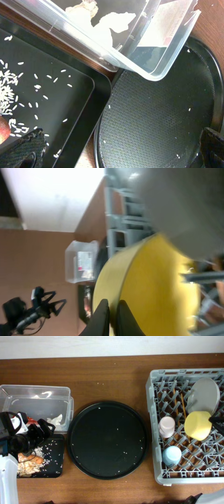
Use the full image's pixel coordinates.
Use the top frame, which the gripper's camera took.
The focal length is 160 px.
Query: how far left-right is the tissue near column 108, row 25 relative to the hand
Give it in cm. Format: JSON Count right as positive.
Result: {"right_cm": -2.0}
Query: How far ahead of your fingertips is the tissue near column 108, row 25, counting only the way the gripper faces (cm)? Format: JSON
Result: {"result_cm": 16.0}
